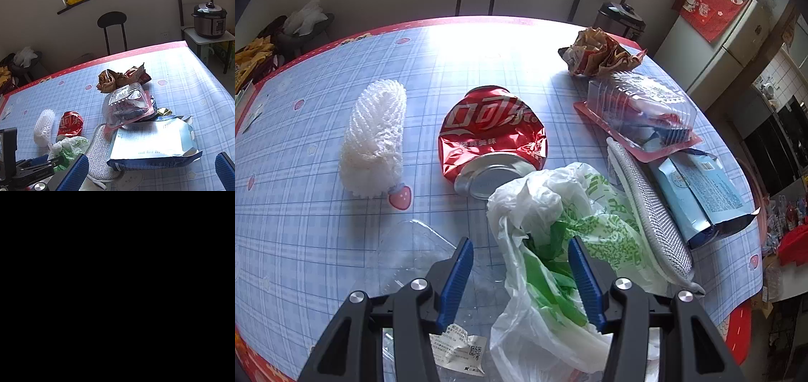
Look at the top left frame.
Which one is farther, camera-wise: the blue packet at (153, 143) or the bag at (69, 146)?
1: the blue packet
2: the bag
2
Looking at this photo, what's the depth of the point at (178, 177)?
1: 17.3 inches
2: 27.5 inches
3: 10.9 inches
3
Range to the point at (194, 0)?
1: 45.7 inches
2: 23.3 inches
1
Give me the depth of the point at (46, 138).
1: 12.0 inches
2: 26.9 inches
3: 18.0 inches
3
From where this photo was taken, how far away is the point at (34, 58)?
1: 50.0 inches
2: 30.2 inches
1
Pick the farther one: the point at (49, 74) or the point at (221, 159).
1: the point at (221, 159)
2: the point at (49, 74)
2
